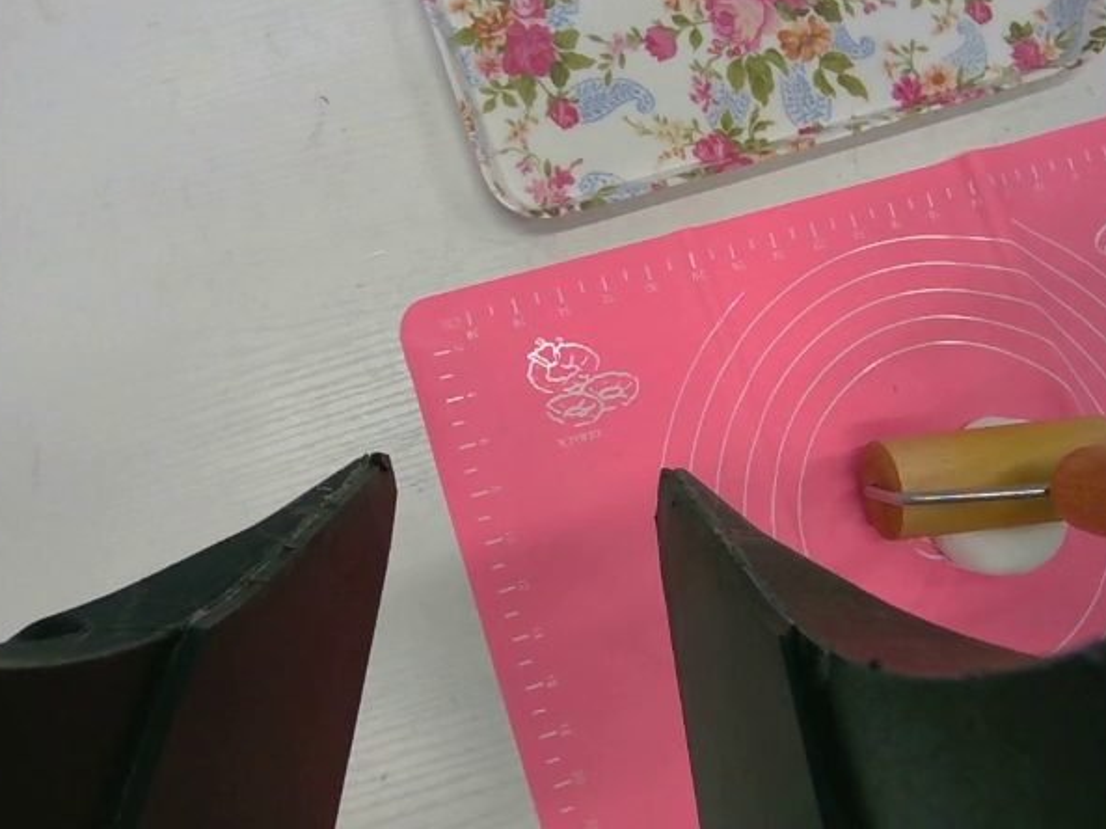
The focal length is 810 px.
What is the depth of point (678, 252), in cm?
34.1
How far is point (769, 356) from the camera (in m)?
0.342
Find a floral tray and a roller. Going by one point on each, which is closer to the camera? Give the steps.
Floral tray: pixel (665, 56), depth ~ 34.7 cm
Roller: pixel (1004, 475), depth ~ 30.3 cm
Depths: 30.3 < 34.7
Closer: roller
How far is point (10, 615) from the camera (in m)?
0.296
